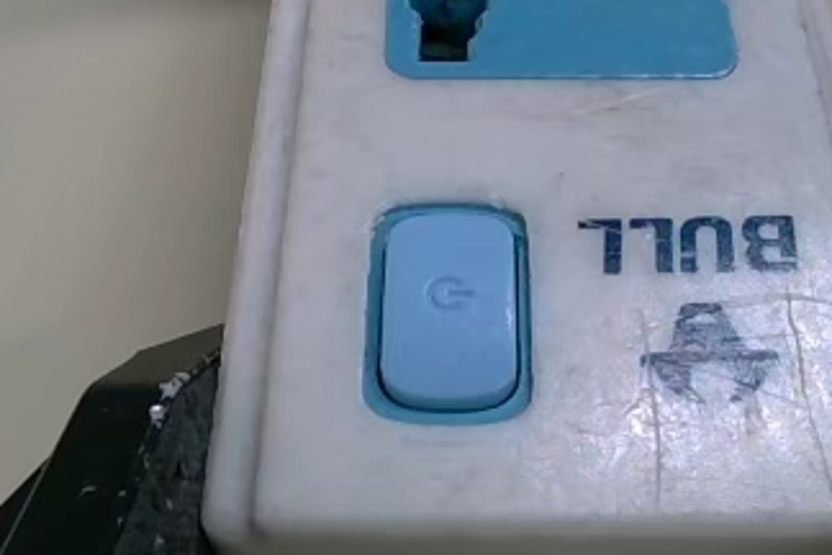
breadth of the blue switch	12 mm.
camera range to the blue switch	79 mm.
